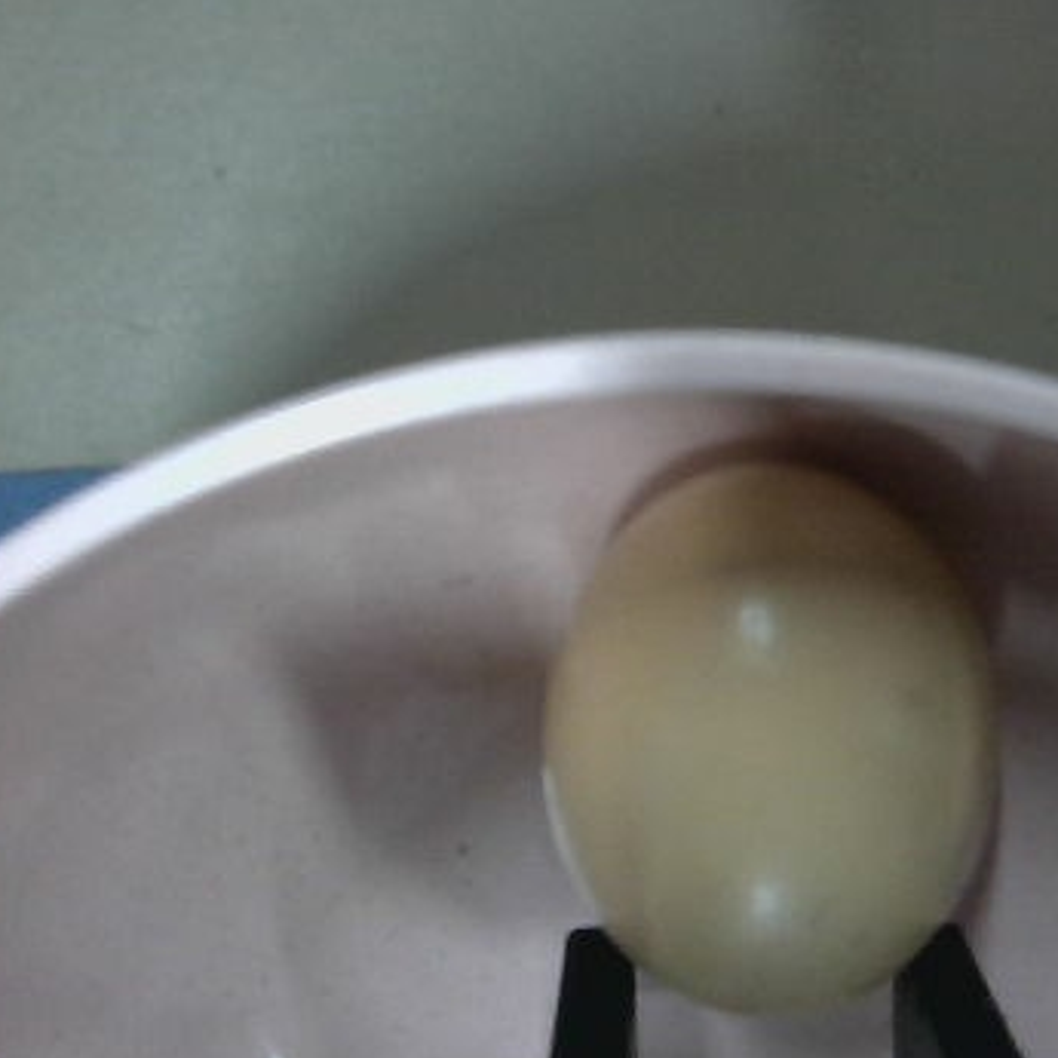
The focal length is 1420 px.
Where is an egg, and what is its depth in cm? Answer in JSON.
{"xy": [771, 752], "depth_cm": 12.7}
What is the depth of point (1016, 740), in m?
0.156
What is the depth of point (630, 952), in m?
0.133
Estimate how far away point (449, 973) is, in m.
0.164
